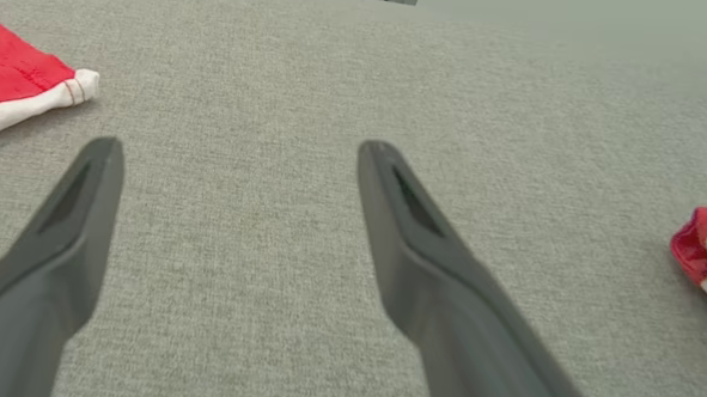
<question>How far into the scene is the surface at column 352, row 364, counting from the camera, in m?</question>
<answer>Around 0.210 m.</answer>
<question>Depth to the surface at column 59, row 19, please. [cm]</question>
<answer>It's 30.9 cm away.</answer>
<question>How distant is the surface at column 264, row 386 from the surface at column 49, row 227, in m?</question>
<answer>Estimated: 0.131 m.</answer>
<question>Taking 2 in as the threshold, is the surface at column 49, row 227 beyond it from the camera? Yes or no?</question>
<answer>Yes</answer>
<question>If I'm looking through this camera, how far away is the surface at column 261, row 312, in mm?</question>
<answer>Somewhere near 212 mm.</answer>
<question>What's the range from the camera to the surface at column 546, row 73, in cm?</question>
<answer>Close to 40.4 cm.</answer>
